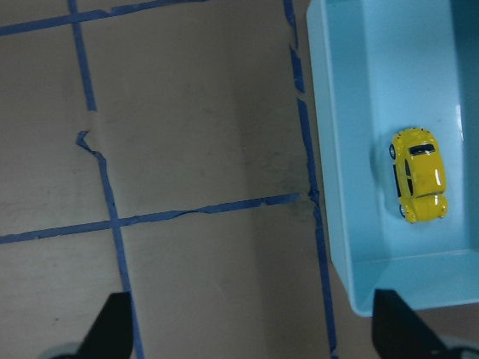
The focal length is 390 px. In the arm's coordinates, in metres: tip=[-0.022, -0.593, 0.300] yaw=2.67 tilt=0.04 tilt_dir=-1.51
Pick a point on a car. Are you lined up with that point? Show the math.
Car: pixel (414, 150)
Where the gripper would land: (238, 192)
Offset right in the picture ~ 0.190 m
Offset up in the picture ~ 0.048 m
Picture right, in the arm's axes = (cos(yaw), sin(yaw)) = (cos(2.67), sin(2.67)) = (-0.891, 0.454)
Picture up, in the arm's axes = (-sin(yaw), cos(yaw)) = (-0.454, -0.891)
Move = offset right * picture right + offset up * picture up = 0.190 * (-0.891, 0.454) + 0.048 * (-0.454, -0.891) = (-0.191, 0.043) m
Goal = tip + move = (-0.022, -0.593) + (-0.191, 0.043) = (-0.213, -0.550) m
Distance to move = sqrt((-0.191)**2 + 0.043**2) = 0.196 m
Lined up (within 0.02 m)? 0.196 >= 0.02, so no
